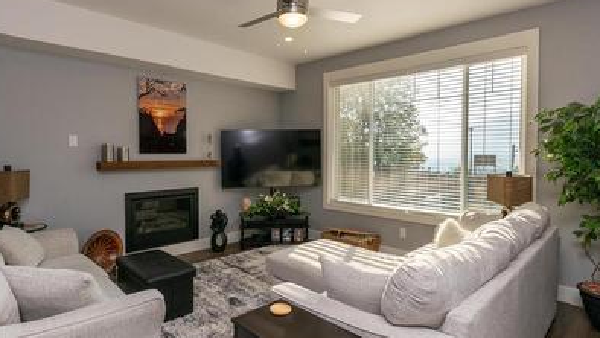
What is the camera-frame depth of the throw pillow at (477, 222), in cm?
293.2
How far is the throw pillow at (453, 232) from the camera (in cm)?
265.0
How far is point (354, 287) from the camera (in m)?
1.521
